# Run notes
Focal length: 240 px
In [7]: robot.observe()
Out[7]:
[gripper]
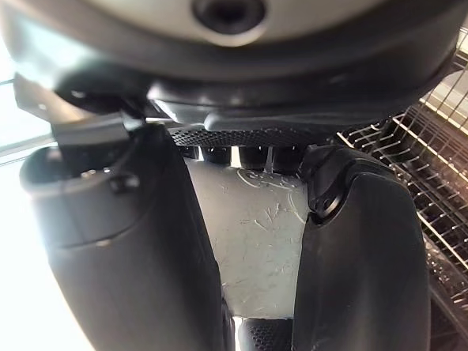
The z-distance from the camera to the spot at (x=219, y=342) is 7.3 centimeters.
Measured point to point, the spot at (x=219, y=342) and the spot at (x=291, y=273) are 3.2 centimeters apart.
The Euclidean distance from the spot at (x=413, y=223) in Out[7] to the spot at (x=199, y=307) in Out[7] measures 7.0 centimeters.
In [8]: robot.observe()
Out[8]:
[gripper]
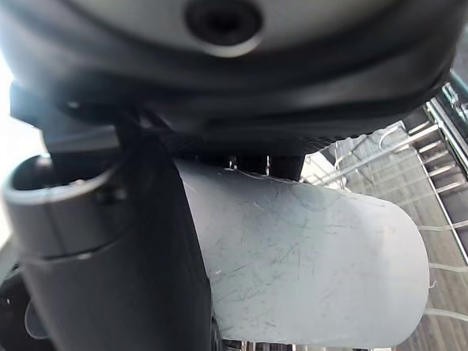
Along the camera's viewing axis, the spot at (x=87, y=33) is 4.2 centimeters out.
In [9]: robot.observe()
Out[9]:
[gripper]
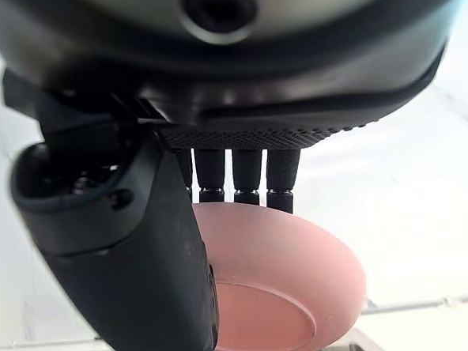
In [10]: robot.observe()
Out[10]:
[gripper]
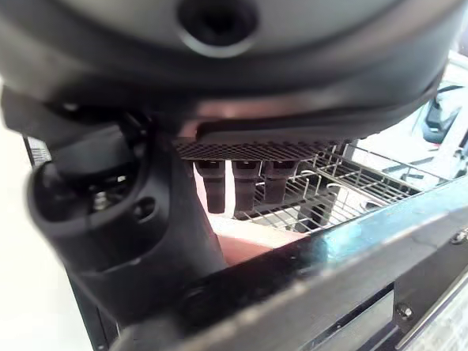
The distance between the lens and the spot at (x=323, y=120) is 6.1 centimeters.
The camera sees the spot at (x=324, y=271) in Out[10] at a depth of 7.1 centimeters.
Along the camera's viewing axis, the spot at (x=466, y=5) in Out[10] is 4.3 centimeters out.
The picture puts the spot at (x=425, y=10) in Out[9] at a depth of 4.0 centimeters.
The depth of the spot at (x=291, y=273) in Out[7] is 8.0 centimeters.
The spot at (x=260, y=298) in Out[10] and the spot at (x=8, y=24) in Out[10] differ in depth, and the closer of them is the spot at (x=8, y=24) in Out[10].
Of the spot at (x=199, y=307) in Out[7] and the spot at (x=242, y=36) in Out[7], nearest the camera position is the spot at (x=242, y=36) in Out[7].
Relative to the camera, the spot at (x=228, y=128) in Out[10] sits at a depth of 6.2 centimeters.
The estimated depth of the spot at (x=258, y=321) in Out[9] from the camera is 14.1 centimeters.
